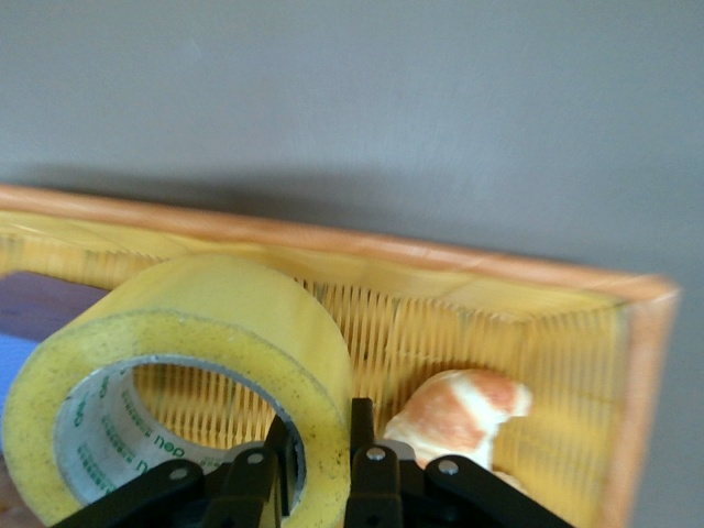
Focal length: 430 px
What distance is the spot at x=175, y=488 from the camera at? Reply in plain English.
10.2 cm.
Depth estimate for the croissant seen at x=457, y=413, please. Reply in plain English.
About 22.0 cm.
What's the depth of the tape seen at x=188, y=342 in this frame? Reply in plain English.
It's about 11.2 cm away.
